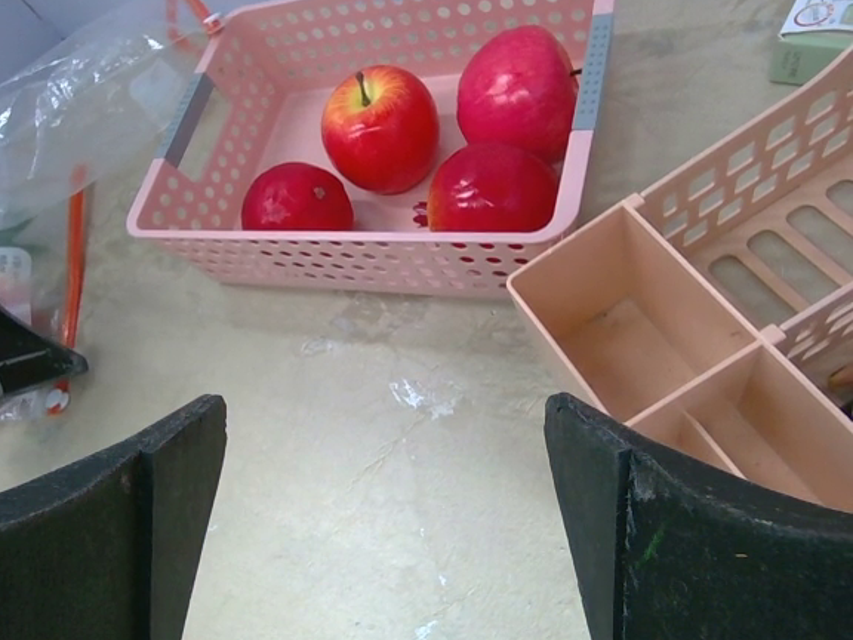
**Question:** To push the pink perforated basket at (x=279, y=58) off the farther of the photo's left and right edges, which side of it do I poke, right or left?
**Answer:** left

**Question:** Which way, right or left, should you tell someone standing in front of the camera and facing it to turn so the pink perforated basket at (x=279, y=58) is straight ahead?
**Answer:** right

